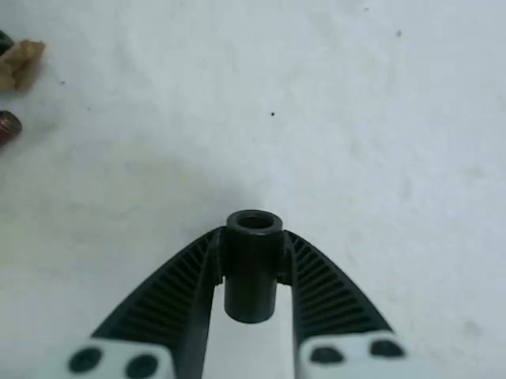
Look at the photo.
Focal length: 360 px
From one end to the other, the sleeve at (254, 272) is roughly 4.0 cm.
